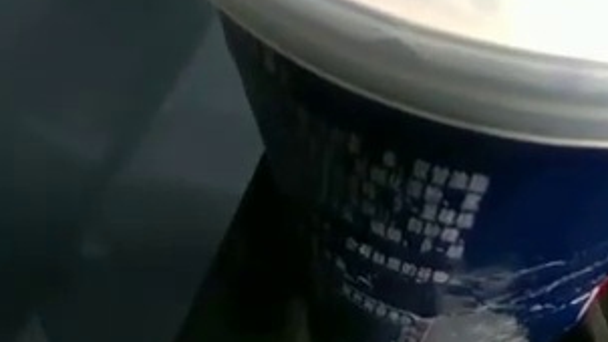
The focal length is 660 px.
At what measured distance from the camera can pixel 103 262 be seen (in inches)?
9.56

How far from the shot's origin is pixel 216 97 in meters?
0.275

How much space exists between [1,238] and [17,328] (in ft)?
0.113

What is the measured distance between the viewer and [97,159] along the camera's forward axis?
261mm

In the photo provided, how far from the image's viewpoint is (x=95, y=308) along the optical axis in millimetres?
235

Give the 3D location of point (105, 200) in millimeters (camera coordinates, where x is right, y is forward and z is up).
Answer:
(-72, 253, -11)

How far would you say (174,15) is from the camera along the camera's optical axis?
0.296 meters

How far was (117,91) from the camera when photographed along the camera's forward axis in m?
0.276

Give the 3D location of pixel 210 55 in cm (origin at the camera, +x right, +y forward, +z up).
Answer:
(-3.9, 28.5, 4.9)

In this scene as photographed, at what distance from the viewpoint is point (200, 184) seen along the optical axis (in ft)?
0.839

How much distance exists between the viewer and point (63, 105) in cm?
27.2

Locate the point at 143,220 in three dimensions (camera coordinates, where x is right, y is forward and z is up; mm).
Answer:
(-58, 250, -18)

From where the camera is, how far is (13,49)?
286 millimetres
